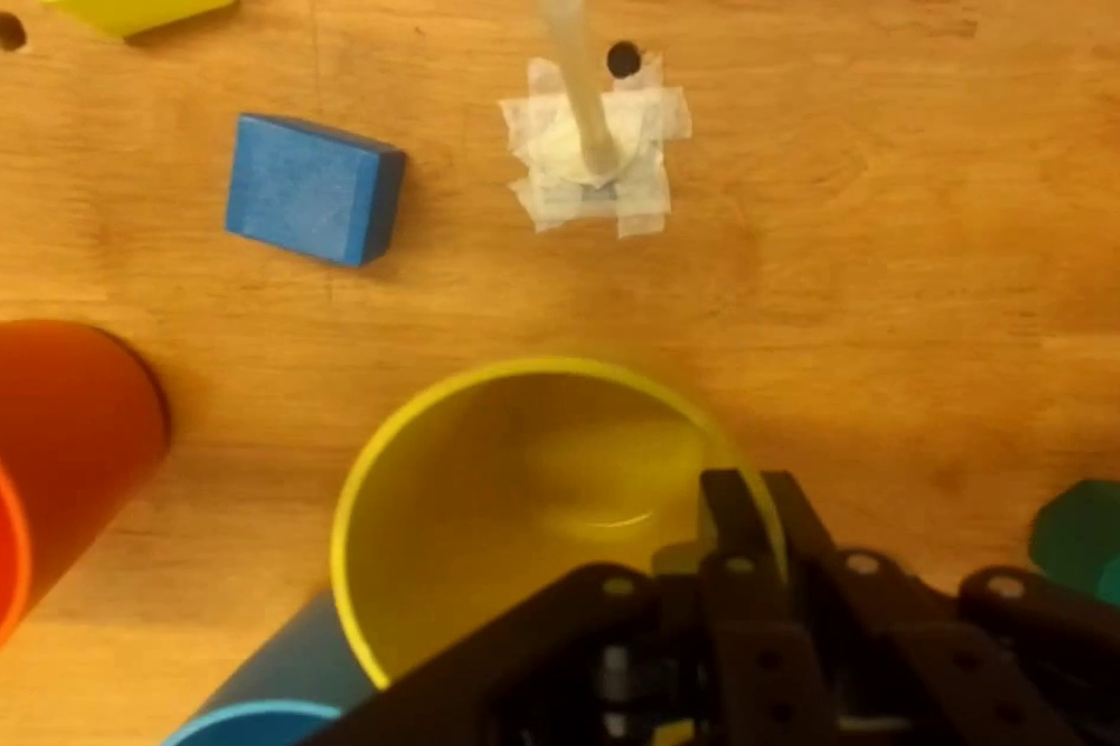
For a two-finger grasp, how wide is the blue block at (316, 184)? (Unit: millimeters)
40 mm.

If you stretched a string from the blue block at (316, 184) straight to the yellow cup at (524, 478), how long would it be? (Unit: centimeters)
9.1 cm.

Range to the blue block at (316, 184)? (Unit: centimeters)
20.8 cm.

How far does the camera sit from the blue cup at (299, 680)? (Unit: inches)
8.2 in.

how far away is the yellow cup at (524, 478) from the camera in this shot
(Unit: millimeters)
236 mm.

